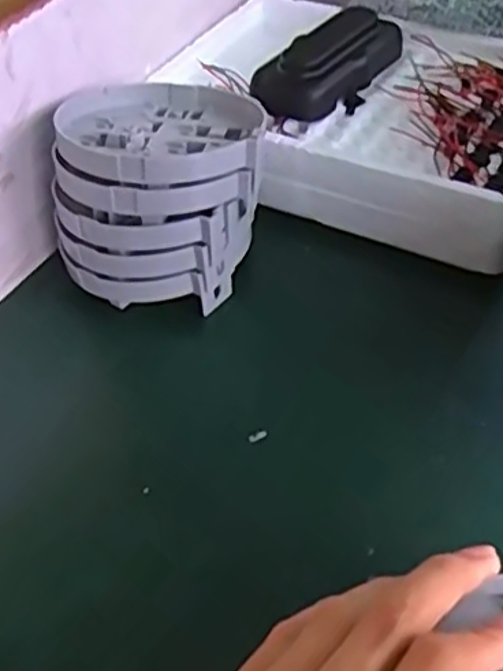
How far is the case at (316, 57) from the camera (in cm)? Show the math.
Edges: (273, 117), (392, 21)
Actual span ≈ 9.2 cm
Span in the image = √((392 − 273)² + (117 − 21)²) = 153 px
Focal length ≈ 780 px
Distance = focal length × actual span / span in the image = 780 × 9.2 / 153 = 46.9 cm
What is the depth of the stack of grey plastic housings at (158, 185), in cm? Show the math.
Edges: (153, 83), (153, 303)
Actual span ≈ 11.9 cm
Span in the image = 303 − 83 = 220 px
Distance = focal length × actual span / span in the image = 780 × 11.9 / 220 = 42.2 cm
